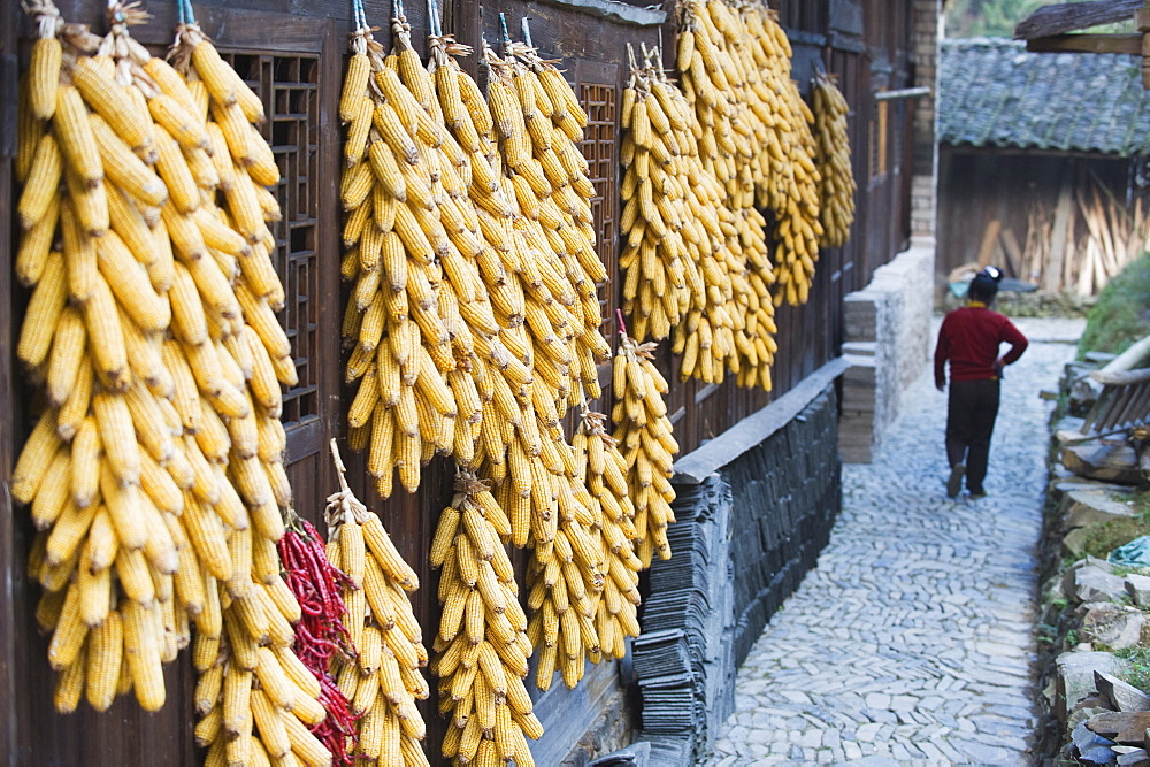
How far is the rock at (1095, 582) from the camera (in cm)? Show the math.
Edges: (1062, 582), (1124, 582)
Actual span ≈ 34.7 cm
Span in pixels = 1124 - 1062 = 62 px
Focal length ≈ 1360 px
Distance from the camera = focal length * actual span / span in pixels = 1360 * 34.7 / 62 = 761.2 cm
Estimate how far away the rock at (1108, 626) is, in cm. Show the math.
Edges: (1080, 624), (1147, 624)
Actual span ≈ 33.4 cm
Span in pixels = 1147 - 1080 = 67 px
Distance from the camera = focal length * actual span / span in pixels = 1360 * 33.4 / 67 = 678.0 cm
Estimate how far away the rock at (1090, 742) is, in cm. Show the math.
Edges: (1072, 731), (1113, 764)
Actual span ≈ 20.7 cm
Span in pixels = sqrt((1113 - 1072)^2 + (764 - 731)^2) = 53 px
Distance from the camera = focal length * actual span / span in pixels = 1360 * 20.7 / 53 = 531.2 cm
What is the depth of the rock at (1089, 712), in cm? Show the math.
Edges: (1066, 727), (1108, 705)
Actual span ≈ 21.0 cm
Span in pixels = sqrt((1108 - 1066)^2 + (727 - 705)^2) = 47 px
Distance from the camera = focal length * actual span / span in pixels = 1360 * 21.0 / 47 = 607.7 cm
